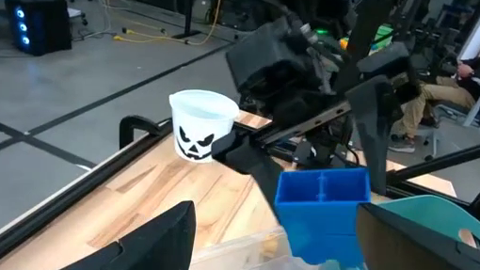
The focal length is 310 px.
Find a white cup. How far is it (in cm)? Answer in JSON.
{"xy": [205, 110], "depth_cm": 70.2}
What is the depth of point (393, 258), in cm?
8.4
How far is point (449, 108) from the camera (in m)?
2.77
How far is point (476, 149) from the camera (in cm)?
60.6
